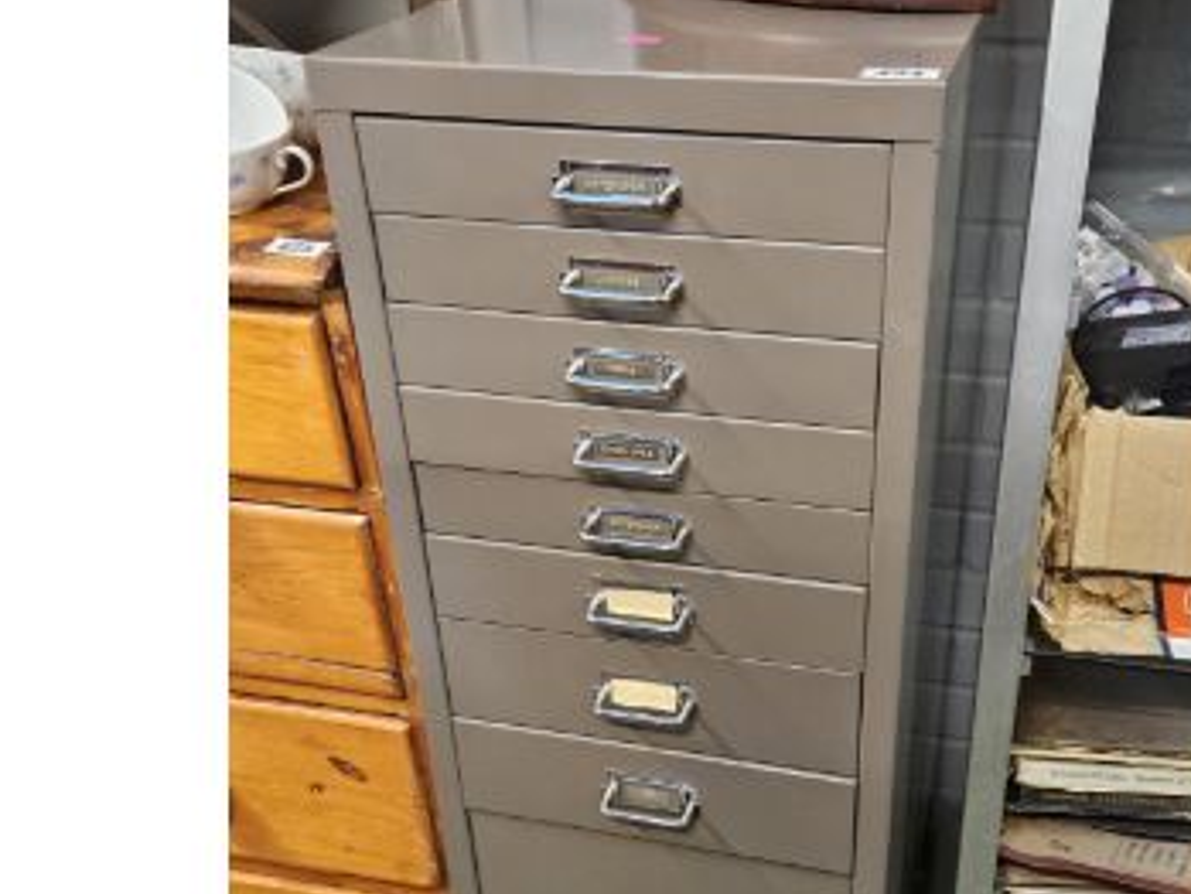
Would you say the grey cabinet side panel at (895, 592) or the wooden chest of drawers at (325, 697) is farther from the camera? the wooden chest of drawers
Where along the depth axis is the label holder on drawer at (615, 189), counting from the camera? Round it. 4 ft
I want to know how far the cardboard box at (1127, 479) is from the camera. Round it. 5 ft
